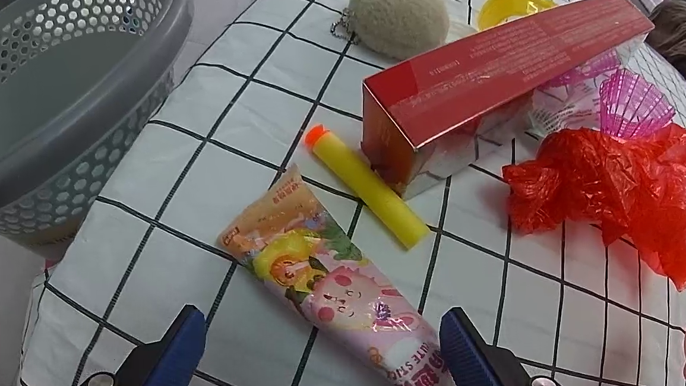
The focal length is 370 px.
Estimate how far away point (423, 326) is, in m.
0.120
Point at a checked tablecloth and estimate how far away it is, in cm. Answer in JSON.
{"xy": [264, 73], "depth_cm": 18.9}
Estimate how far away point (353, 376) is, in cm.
12.7
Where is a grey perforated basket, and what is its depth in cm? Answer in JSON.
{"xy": [44, 85], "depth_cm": 28.2}
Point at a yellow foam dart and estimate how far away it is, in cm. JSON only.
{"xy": [364, 186], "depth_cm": 15.7}
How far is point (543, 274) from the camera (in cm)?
16.1
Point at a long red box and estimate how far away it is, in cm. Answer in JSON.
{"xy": [489, 73], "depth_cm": 12.7}
